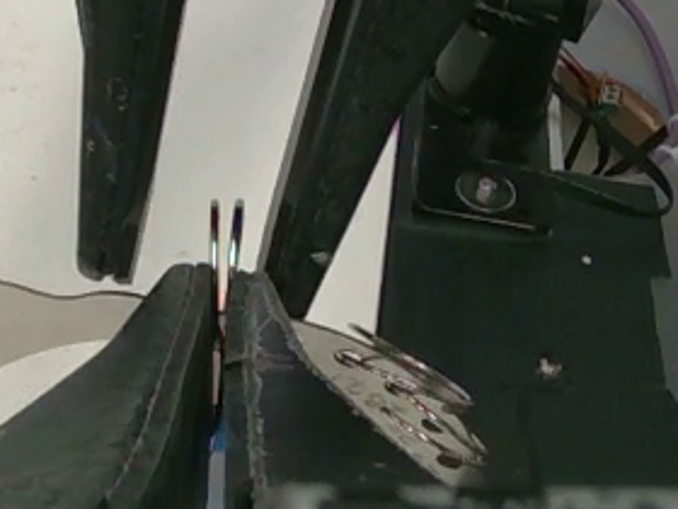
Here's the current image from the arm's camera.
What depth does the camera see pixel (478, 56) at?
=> 53.7 cm
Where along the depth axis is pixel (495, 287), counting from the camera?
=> 50.2 cm
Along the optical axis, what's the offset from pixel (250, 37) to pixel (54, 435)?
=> -53.0 cm
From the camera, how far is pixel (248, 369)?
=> 10.4 cm
